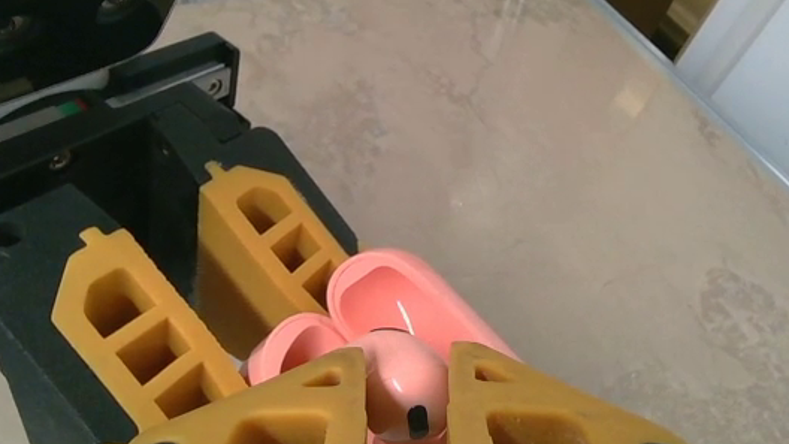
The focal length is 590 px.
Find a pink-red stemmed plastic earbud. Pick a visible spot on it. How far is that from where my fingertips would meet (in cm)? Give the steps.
Where the fingertips would meet: at (417, 387), depth ~ 9.4 cm
Pink-red stemmed plastic earbud: at (407, 377), depth ~ 8.5 cm
Ahead = object depth - fingertip depth = 8.5 - 9.4 = -0.9 cm
Right of the fingertips ~ -0.2 cm
Down from the fingertips ~ -0.5 cm
Distance = sqrt(ahead**2 + right**2 + down**2) = sqrt((-0.9)**2 + (-0.2)**2 + (-0.5)**2) = 1.0 cm
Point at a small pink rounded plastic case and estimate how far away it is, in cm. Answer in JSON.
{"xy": [390, 305], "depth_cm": 11.8}
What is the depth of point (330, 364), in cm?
8.4
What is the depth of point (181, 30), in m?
0.56
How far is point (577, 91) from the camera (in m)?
0.61
